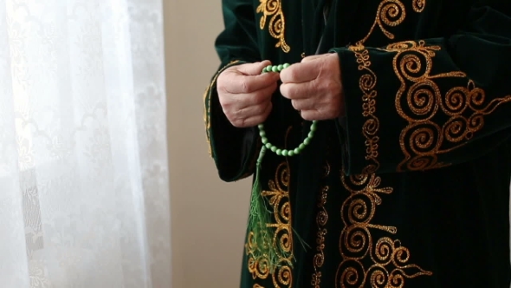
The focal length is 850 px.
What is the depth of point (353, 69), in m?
1.075
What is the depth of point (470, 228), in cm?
115.4
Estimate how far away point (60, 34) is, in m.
1.390
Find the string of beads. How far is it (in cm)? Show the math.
Location: (263, 131)
Edge pixels: (273, 65), (289, 155)
Apparent span = √((289 − 273)² + (155 − 65)²) = 91 px
Real span ≈ 12.7 cm
Depth = focal length × real span / apparent span = 850 × 12.7 / 91 = 118.6 cm
